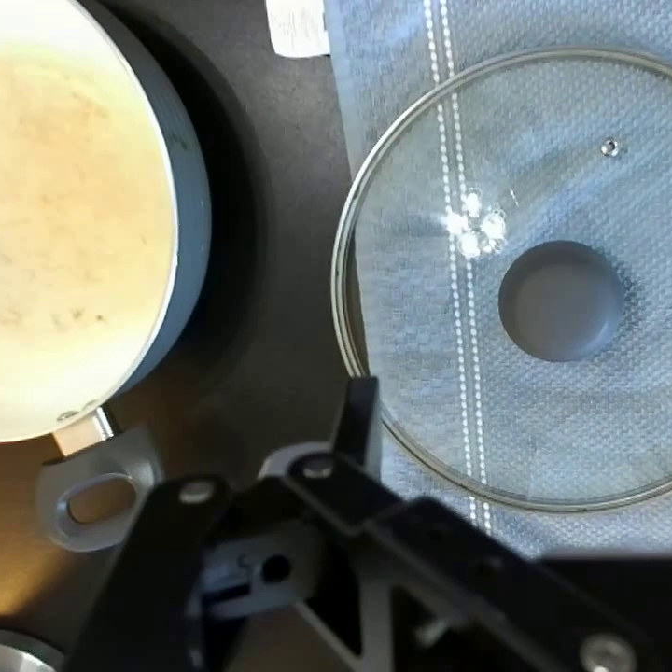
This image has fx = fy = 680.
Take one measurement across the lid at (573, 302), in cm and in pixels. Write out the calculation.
Actual size ≈ 26.0 cm
Edge pixels: (573, 49), (573, 510)
Size in the image = 510 − 49 = 461 px
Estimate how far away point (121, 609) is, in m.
0.084
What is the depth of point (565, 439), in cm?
40.3
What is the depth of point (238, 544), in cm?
10.8
